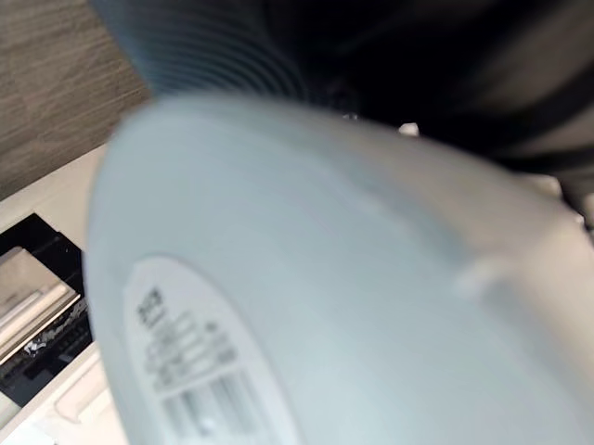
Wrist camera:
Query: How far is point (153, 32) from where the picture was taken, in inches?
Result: Roughly 2.2 inches.
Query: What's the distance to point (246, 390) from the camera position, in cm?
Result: Somewhere near 6.4 centimeters.
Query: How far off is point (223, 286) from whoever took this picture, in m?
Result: Point (223, 286) sits about 0.068 meters away.
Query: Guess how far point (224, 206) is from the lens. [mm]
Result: The camera is 61 millimeters from point (224, 206).
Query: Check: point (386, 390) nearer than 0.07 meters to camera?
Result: yes
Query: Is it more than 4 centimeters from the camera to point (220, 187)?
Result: yes
